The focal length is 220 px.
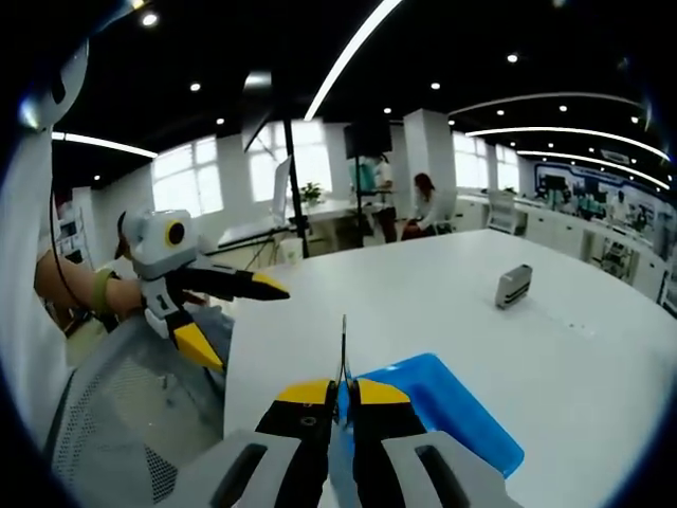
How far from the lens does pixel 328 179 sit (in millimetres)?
4040

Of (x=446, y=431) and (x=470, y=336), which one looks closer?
(x=446, y=431)

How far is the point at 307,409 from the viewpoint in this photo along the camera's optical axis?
0.071 meters

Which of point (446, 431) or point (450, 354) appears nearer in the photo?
point (446, 431)

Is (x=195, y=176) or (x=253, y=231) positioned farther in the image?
(x=195, y=176)

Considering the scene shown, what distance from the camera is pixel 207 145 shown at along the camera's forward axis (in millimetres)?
3129

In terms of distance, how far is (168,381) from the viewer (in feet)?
0.586

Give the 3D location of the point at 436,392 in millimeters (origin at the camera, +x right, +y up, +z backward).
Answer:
(106, -134, -207)

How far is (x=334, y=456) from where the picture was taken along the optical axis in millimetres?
166

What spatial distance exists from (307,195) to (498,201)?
262.6cm

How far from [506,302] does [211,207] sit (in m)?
4.388

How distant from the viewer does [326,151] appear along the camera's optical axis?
12.670 feet

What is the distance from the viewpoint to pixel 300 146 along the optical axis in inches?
145.37

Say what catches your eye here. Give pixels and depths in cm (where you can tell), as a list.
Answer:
- container [455,418]: 17.1 cm
- tweezers [344,355]

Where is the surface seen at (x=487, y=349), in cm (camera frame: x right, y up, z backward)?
(22.2, -11.9, -27.3)

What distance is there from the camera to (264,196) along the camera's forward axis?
378.8cm

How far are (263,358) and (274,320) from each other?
0.110 m

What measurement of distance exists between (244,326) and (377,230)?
2.276 metres
